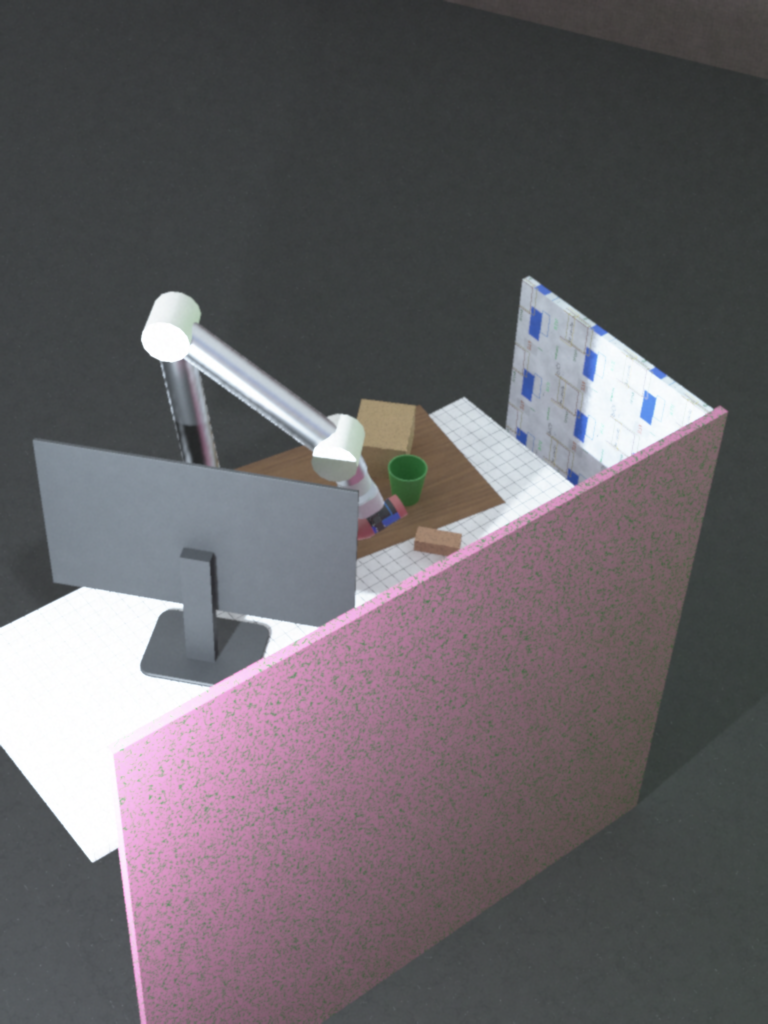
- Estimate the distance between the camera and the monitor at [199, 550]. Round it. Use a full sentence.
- The camera sees the monitor at [199, 550] at a depth of 3.0 m.
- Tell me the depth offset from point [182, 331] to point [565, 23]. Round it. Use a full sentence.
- Relative to the camera, point [565, 23] is deeper than point [182, 331] by 3.8 m.
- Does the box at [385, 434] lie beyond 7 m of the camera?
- no
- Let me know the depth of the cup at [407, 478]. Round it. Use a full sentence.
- From where the picture was taken, the cup at [407, 478] is about 3.5 m away.
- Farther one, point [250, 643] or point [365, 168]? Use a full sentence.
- For point [250, 643] versus point [365, 168], the deeper object is point [365, 168].
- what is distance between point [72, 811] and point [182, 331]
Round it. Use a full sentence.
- The straight-line distance between point [72, 811] and point [182, 331] is 0.9 m.
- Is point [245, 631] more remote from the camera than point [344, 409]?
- no
